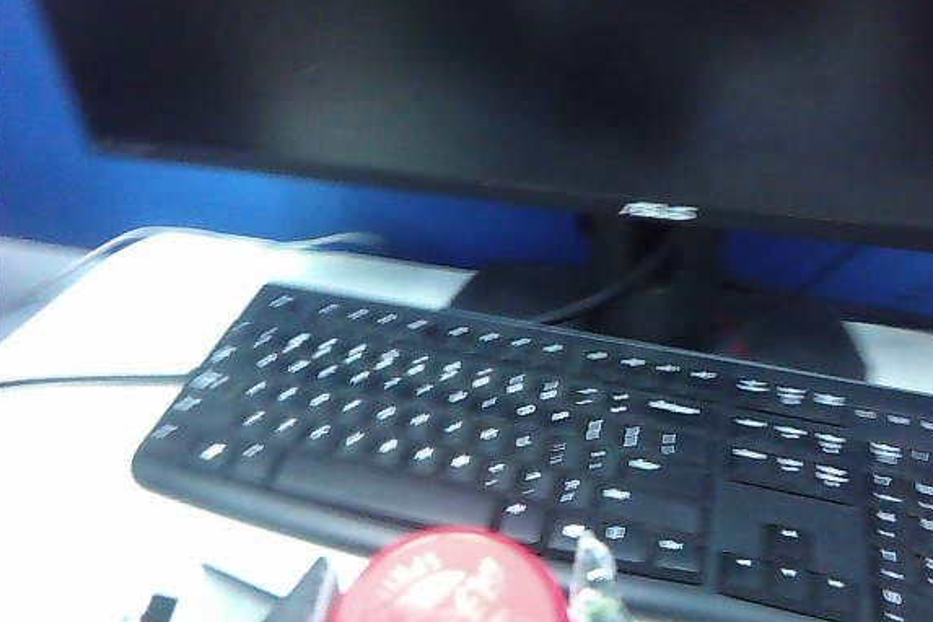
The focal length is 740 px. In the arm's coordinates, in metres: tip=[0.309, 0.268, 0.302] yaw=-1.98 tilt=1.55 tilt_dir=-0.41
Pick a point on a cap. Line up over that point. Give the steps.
Cap: pixel (443, 603)
Where the gripper would land: (454, 568)
Offset right in the image ≈ -0.001 m
Offset up in the image ≈ -0.008 m
Image right, in the arm's axes = (cos(yaw), sin(yaw)) = (cos(-1.98), sin(-1.98)) = (-0.398, -0.917)
Image up, in the arm's axes = (-sin(yaw), cos(yaw)) = (0.917, -0.398)
Move = offset right * image right + offset up * image up = -0.001 * (-0.398, -0.917) + (-0.008) * (0.917, -0.398) = (-0.007, 0.004) m
Goal = tip + move = (0.309, 0.268) + (-0.007, 0.004) = (0.302, 0.272) m
Distance to move = sqrt((-0.007)^2 + 0.004^2) = 0.008 m
Lined up before the move (within 0.02 m)? 0.008 < 0.02, so yes
